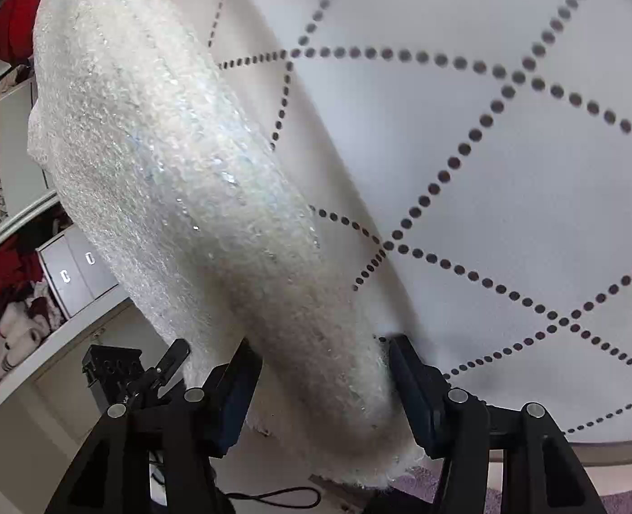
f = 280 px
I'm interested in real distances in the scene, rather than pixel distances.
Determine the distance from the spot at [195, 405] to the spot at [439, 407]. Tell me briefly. Looks like 7.1cm.
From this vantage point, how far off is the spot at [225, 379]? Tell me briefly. Maybe 8.4cm.
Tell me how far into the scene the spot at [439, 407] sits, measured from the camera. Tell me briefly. It's 6.6cm away.
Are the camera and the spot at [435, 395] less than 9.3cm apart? Yes
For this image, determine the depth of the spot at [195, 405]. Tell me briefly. About 6.8cm.
